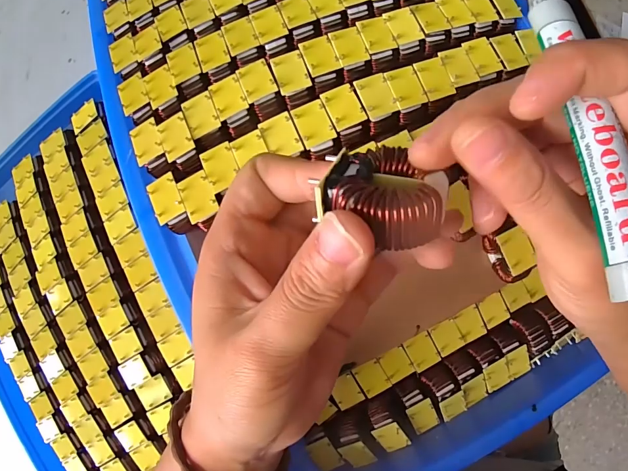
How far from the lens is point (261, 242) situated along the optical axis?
14.4 cm

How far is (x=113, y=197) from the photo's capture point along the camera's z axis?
10.42 inches

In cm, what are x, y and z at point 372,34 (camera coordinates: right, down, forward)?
(2.9, -12.1, 22.1)

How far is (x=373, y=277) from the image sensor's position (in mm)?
163

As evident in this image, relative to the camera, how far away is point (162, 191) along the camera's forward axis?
8.59 inches

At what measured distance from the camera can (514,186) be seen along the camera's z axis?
0.101 m

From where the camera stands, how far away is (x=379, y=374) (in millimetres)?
249

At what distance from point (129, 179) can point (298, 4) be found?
0.146 metres

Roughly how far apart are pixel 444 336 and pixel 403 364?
0.033 metres

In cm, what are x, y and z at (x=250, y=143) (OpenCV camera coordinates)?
(-3.6, -5.0, 21.8)

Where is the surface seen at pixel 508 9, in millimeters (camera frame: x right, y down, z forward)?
(120, -157, 221)

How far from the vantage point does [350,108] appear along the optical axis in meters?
0.216

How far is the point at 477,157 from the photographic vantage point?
0.333ft

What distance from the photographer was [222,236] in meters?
0.142

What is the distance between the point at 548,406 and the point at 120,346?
0.287 m
